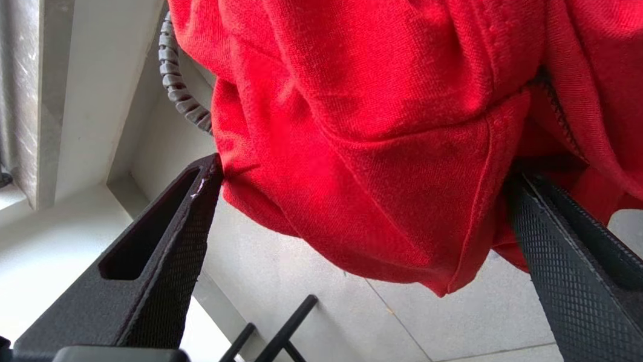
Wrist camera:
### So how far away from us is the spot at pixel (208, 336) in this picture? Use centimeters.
Roughly 118.2 centimeters.

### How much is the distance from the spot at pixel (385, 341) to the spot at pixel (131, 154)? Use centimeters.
Estimated: 83.5 centimeters.

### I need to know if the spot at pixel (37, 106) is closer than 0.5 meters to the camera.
no

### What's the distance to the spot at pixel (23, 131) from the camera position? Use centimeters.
It's about 75.6 centimeters away.

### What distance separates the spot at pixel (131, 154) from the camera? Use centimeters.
Its depth is about 110.4 centimeters.

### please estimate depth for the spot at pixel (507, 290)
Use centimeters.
The spot at pixel (507, 290) sits about 61.2 centimeters away.

